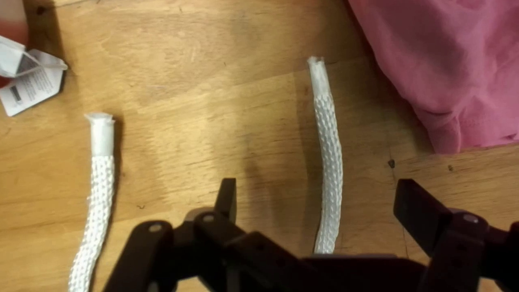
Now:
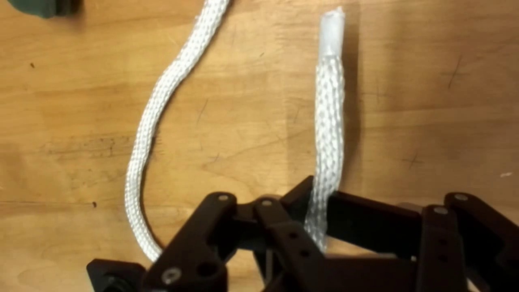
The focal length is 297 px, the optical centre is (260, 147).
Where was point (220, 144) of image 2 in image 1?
out of view
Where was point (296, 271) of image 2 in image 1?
on the gripper
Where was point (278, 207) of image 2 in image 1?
on the gripper
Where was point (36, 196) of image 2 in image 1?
out of view
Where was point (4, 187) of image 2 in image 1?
out of view
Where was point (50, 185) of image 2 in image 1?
out of view
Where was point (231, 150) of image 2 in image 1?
out of view
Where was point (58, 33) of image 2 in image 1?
out of view
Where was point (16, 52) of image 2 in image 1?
out of view
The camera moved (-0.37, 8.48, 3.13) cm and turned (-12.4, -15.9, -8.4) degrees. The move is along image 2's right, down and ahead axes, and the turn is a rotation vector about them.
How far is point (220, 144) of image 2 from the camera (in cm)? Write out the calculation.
Match in image 1: out of view, so can't triangulate
Depth ≈ 24.2 cm
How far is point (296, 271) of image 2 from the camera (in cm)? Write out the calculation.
Match in image 1: it moves with the camera, so can't triangulate
Depth ≈ 8.3 cm
